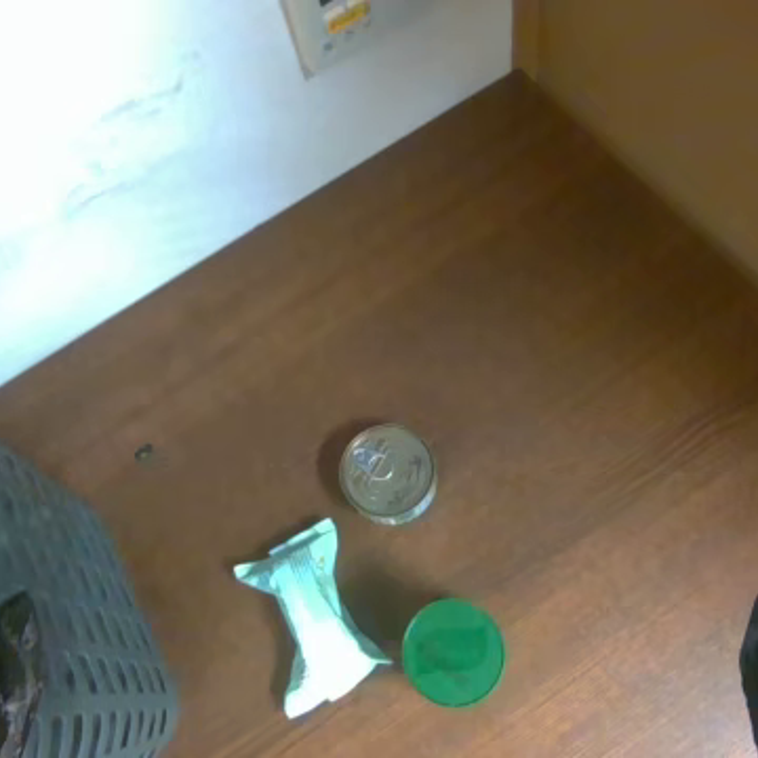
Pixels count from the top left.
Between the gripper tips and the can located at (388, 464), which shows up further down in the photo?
The gripper tips.
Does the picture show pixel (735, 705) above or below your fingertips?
Below.
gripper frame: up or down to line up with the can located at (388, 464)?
Down.
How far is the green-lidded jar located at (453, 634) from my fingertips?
368 mm.
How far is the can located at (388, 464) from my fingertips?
447 mm.
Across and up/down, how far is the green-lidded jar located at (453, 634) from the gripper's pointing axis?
Right: 34 mm, then down: 261 mm.
